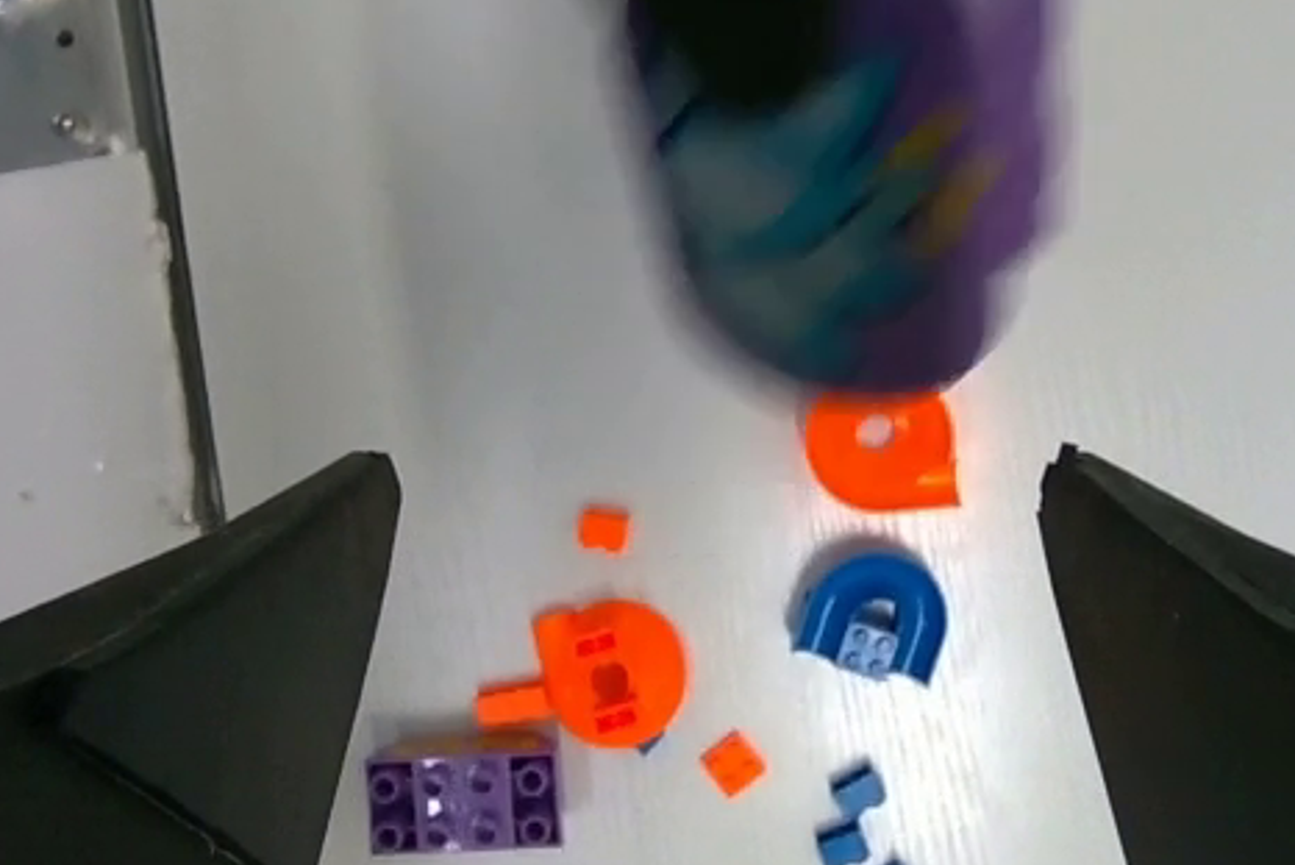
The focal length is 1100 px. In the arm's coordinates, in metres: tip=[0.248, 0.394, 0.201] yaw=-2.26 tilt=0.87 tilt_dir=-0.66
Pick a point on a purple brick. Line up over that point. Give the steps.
Purple brick: at (473, 791)
Spot straight below the gripper: (743, 393)
Offset right in the image ≈ -0.087 m
Offset up in the image ≈ -0.126 m
Image right, in the arm's axes = (cos(yaw), sin(yaw)) = (cos(-2.26), sin(-2.26)) = (-0.636, -0.772)
Image up, in the arm's axes = (-sin(yaw), cos(yaw)) = (0.772, -0.636)
Move = offset right * image right + offset up * image up = -0.087 * (-0.636, -0.772) + (-0.126) * (0.772, -0.636) = (-0.042, 0.147) m
Target = tip + move = (0.248, 0.394) + (-0.042, 0.147) = (0.206, 0.541) m
Length of the move = sqrt((-0.042)^2 + 0.147^2) = 0.153 m
Lined up before the move (within 0.02 m)? 0.153 >= 0.02, so no
